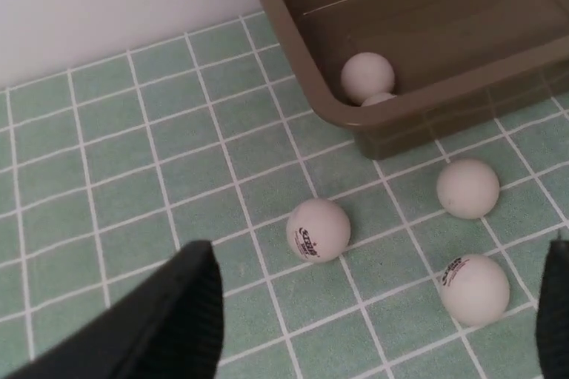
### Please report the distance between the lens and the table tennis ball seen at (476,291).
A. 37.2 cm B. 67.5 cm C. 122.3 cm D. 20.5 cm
A

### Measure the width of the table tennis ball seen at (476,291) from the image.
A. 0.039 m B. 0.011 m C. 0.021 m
A

